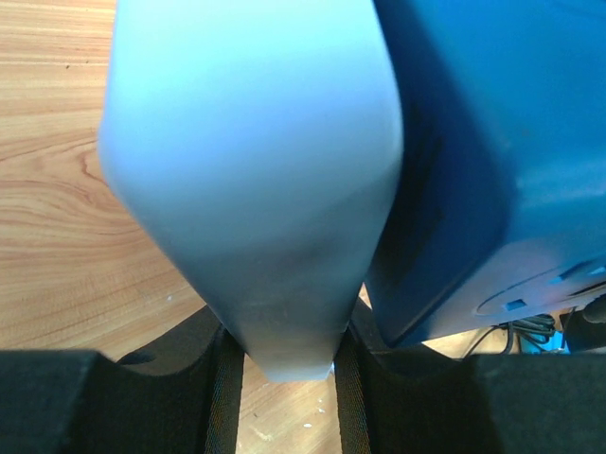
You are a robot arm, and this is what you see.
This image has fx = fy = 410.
farthest of the surface at (x=491, y=145) and the surface at (x=495, y=343)	The surface at (x=495, y=343).
the surface at (x=578, y=232) z-depth	42 mm.
the surface at (x=434, y=313) distance from lens	63 mm.
farthest of the surface at (x=550, y=76) and the surface at (x=77, y=74)	The surface at (x=77, y=74).
